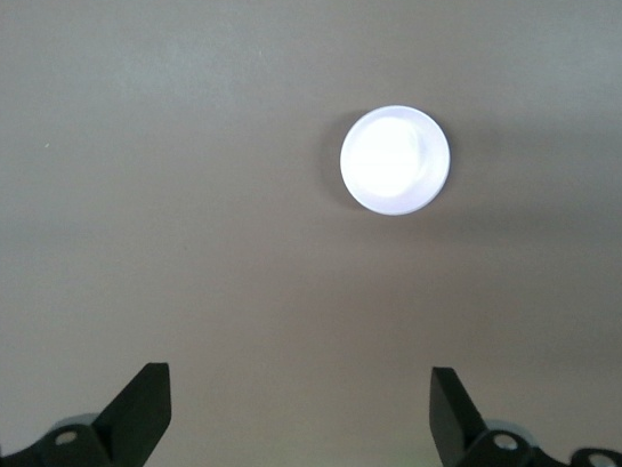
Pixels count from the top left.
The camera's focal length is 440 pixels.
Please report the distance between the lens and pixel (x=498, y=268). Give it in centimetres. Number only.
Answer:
55.1
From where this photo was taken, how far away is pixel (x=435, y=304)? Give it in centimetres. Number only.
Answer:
56.9
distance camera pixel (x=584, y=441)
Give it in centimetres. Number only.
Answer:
60.6
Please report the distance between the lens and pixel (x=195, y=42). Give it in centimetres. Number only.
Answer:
50.2
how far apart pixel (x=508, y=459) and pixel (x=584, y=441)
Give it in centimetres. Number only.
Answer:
65.8
